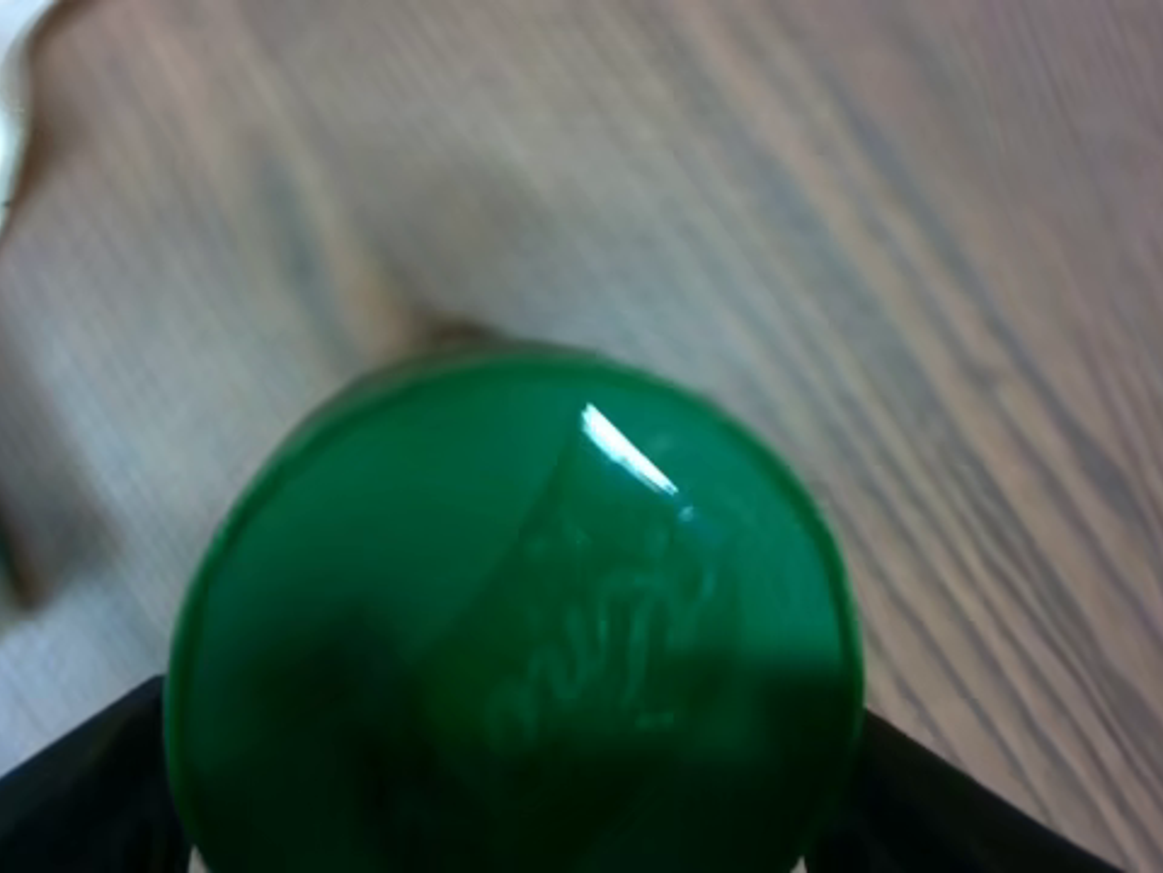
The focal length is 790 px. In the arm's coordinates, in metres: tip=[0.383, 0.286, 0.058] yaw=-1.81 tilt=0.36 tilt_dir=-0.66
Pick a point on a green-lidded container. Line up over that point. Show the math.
Green-lidded container: at (514, 670)
Where the gripper would land: (510, 721)
Error right in the image: about -0.002 m
Error up in the image: about 0.014 m
Image right, in the arm's axes = (cos(yaw), sin(yaw)) = (cos(-1.81), sin(-1.81)) = (-0.237, -0.972)
Image up, in the arm's axes = (-sin(yaw), cos(yaw)) = (0.972, -0.237)
Move = error right * image right + error up * image up = -0.002 * (-0.237, -0.972) + 0.014 * (0.972, -0.237) = (0.014, -0.001) m
Goal = tip + move = (0.383, 0.286) + (0.014, -0.001) = (0.397, 0.285) m
Length of the move = sqrt(0.014^2 + (-0.001)^2) = 0.014 m
Lined up to begin with (within 0.02 m)? 0.014 < 0.02, so yes
